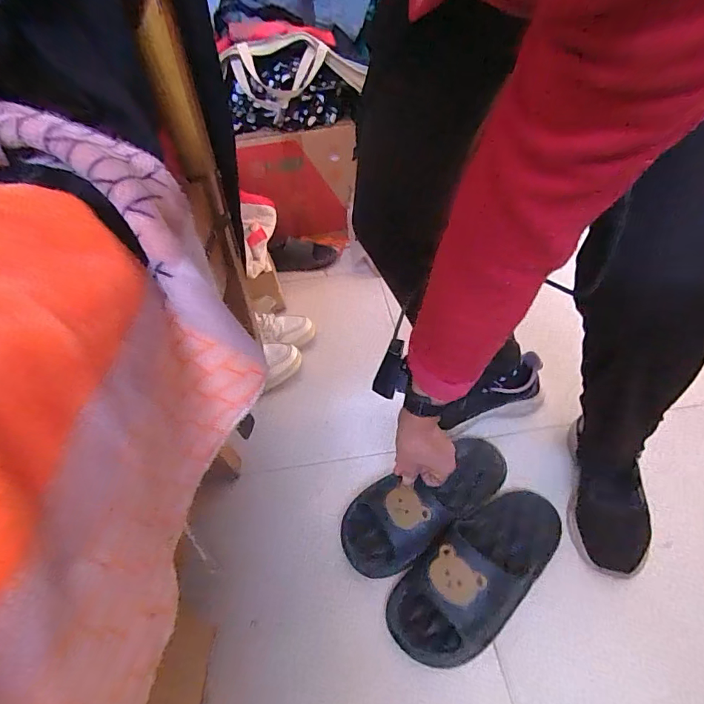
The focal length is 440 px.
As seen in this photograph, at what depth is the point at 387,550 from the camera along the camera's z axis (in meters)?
0.60

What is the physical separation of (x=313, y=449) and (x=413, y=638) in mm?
344

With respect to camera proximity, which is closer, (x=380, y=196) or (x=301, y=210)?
(x=380, y=196)

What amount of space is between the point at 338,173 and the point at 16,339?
1.12 meters

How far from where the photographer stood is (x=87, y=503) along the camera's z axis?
170mm

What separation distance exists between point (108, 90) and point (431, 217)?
1.192ft

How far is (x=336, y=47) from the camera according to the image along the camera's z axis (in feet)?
3.42

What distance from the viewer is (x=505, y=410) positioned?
0.77m

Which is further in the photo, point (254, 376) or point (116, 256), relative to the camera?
point (254, 376)

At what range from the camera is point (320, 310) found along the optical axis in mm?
1156

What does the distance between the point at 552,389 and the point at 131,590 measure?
0.79 m

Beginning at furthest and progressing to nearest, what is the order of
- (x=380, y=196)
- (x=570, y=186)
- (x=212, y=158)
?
(x=380, y=196), (x=212, y=158), (x=570, y=186)

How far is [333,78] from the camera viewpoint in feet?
3.47

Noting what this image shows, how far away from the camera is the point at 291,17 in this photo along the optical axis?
102.2 centimetres

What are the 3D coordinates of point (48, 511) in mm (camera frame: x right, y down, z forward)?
(-106, 56, 152)

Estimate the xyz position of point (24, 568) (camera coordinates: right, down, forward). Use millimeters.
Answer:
(-102, 67, 136)

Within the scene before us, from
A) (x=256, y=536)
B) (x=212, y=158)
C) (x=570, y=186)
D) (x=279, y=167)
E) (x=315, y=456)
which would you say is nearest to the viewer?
(x=570, y=186)

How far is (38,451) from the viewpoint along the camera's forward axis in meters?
0.16

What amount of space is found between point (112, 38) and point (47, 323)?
276mm

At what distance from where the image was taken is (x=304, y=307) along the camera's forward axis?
45.39 inches

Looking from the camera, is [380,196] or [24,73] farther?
[380,196]

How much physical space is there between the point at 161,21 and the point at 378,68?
0.23m

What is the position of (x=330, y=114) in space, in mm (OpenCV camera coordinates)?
(-54, -606, 1114)
